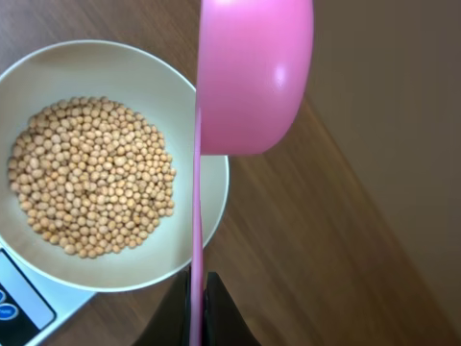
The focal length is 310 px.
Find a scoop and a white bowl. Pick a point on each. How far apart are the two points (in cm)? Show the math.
Scoop: pixel (256, 32), depth: about 9.4 cm
White bowl: pixel (78, 67), depth: about 22.6 cm
Offset in the image plane: about 11.0 cm
Depth offset = 22.6 - 9.4 = 13.2 cm
Distance = sqrt(offset in the image plane^2 + depth offset^2) = sqrt(11.0^2 + 13.2^2) = 17.2 cm
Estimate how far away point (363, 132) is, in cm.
44.6
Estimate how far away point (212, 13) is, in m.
0.095
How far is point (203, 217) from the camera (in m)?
0.241
